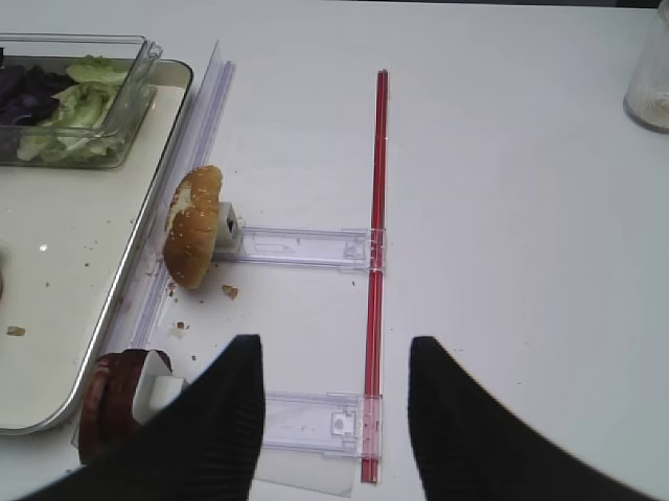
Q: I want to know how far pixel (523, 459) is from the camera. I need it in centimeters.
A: ~7.0 centimeters
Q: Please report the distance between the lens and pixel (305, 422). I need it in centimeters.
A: ~32.8 centimeters
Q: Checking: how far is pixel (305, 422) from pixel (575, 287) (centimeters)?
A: ~22.2 centimeters
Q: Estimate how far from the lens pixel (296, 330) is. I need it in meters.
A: ~0.366 meters
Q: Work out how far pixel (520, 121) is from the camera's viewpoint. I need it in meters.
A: ~0.494 meters
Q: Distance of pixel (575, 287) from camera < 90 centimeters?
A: yes
